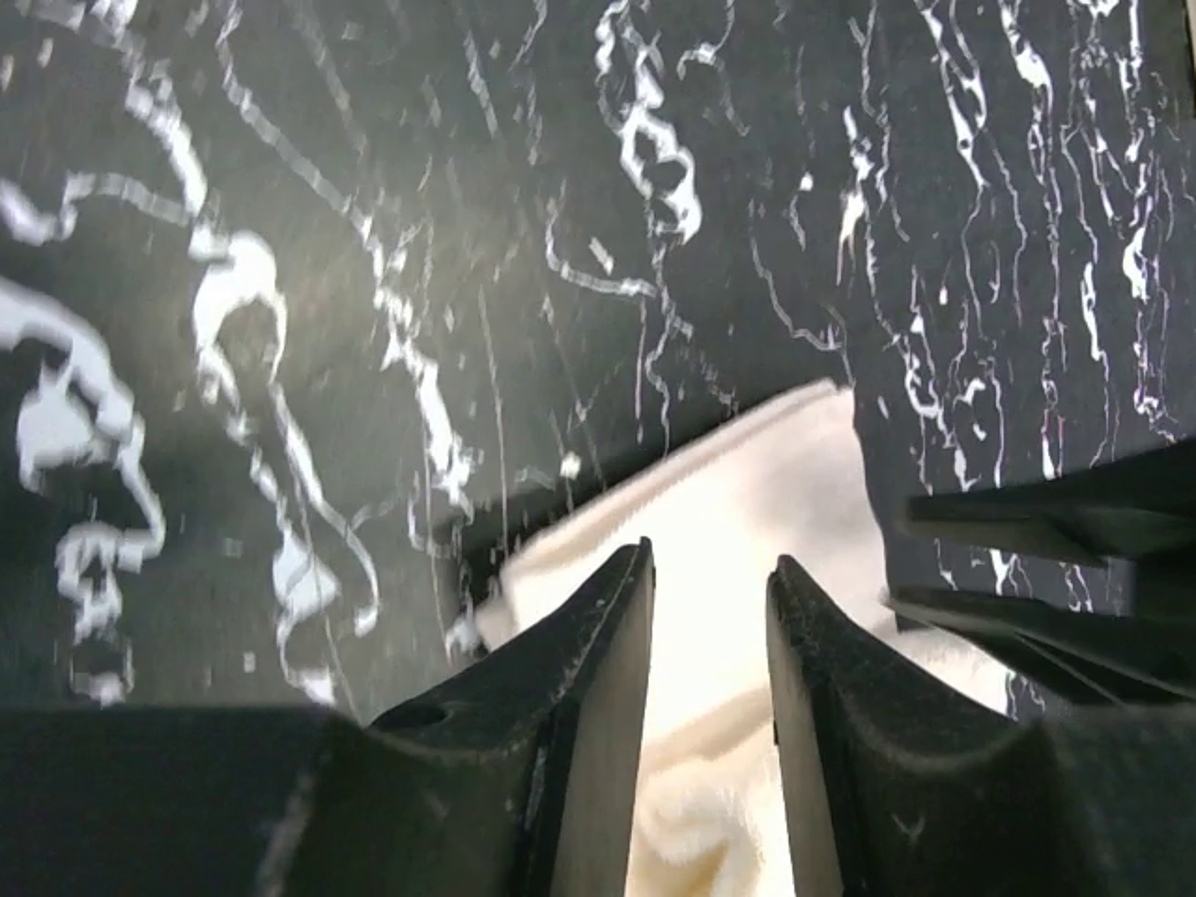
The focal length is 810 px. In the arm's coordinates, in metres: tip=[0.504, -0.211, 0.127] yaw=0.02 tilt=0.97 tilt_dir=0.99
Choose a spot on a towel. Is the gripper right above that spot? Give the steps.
Towel: at (763, 486)
Spot straight below the gripper: (478, 487)
Offset right in the image ≈ 0.098 m
Offset up in the image ≈ -0.009 m
Image right, in the arm's axes = (cos(yaw), sin(yaw)) = (cos(0.02), sin(0.02)) = (1.000, 0.020)
Image up, in the arm's axes = (-sin(yaw), cos(yaw)) = (-0.020, 1.000)
Move = offset right × image right + offset up × image up = 0.098 × (1.000, 0.020) + (-0.009) × (-0.020, 1.000) = (0.098, -0.007) m
New position = tip + move = (0.504, -0.211) + (0.098, -0.007) = (0.602, -0.218) m
Distance to move = √(0.098² + (-0.007)²) = 0.098 m
Lined up (within 0.02 m)? 0.098 ≥ 0.02, so no
